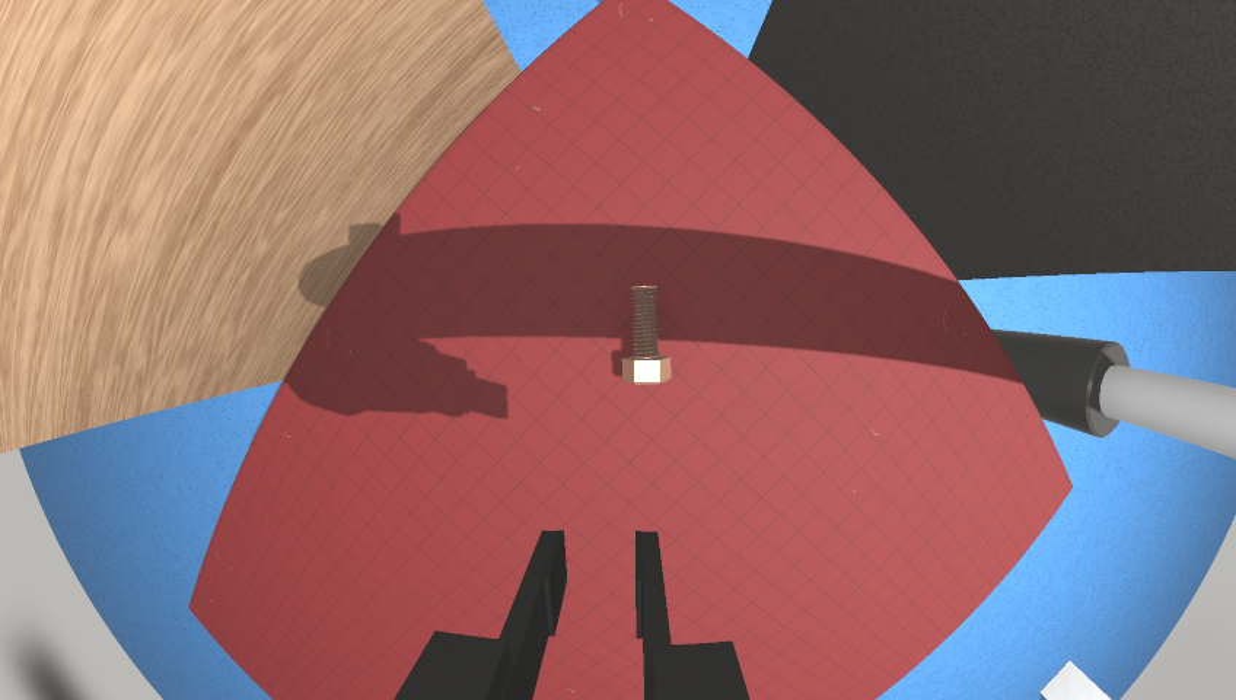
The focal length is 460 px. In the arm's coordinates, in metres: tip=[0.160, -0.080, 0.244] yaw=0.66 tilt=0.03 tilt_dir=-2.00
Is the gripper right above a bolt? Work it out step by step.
Bolt: pixel (646, 349)
Spot straight below the gripper: (621, 431)
Gap right in the picture ~ 0.016 m
Gap up in the picture ~ 0.055 m
Picture right, in the arm's axes = (cos(yaw), sin(yaw)) = (cos(0.66), sin(0.66)) = (0.790, 0.613)
Picture up, in the arm's axes = (-sin(yaw), cos(yaw)) = (-0.613, 0.790)
Move = gap right * picture right + gap up * picture up = 0.016 * (0.790, 0.613) + 0.055 * (-0.613, 0.790) = (-0.021, 0.053) m
New position = tip + move = (0.160, -0.080) + (-0.021, 0.053) = (0.139, -0.027) m
Distance to move = sqrt((-0.021)**2 + 0.053**2) = 0.057 m
Lined up (within 0.02 m)? 0.057 >= 0.02, so no
